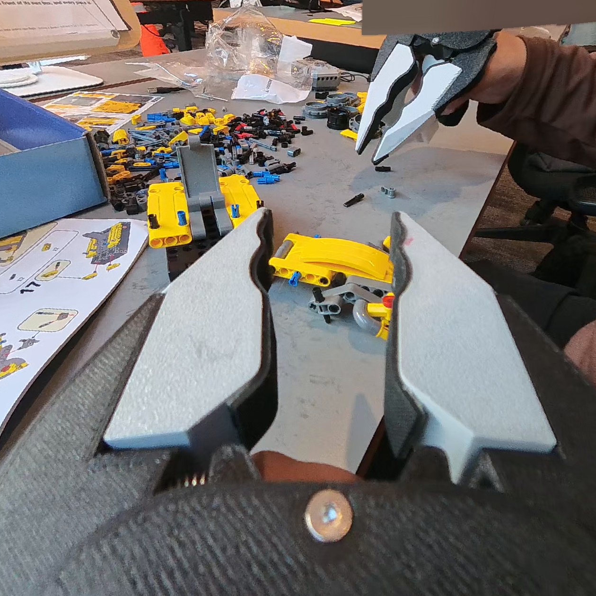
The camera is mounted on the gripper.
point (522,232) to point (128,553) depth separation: 1176 mm.
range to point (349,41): 714 mm.
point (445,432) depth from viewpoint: 66 mm.
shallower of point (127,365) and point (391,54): Point (127,365).
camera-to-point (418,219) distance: 307 mm.
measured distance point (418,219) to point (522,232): 1157 mm.
